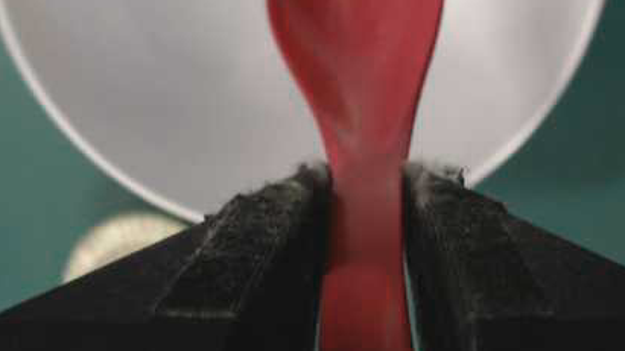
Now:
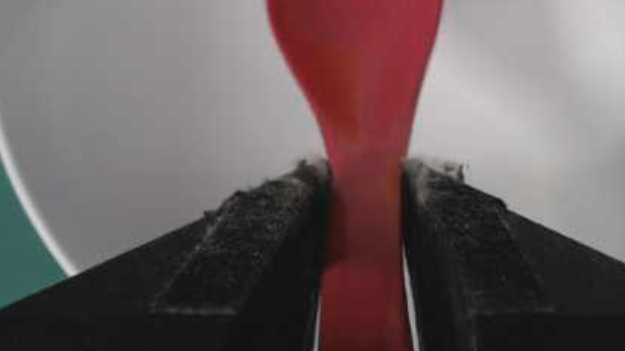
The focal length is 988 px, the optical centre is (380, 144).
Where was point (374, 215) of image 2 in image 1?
moved
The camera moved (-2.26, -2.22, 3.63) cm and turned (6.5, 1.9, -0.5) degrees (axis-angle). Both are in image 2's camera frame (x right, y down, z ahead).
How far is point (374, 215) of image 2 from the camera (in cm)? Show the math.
In image 1: it moved, so can't triangulate
Estimated depth ≈ 15.9 cm
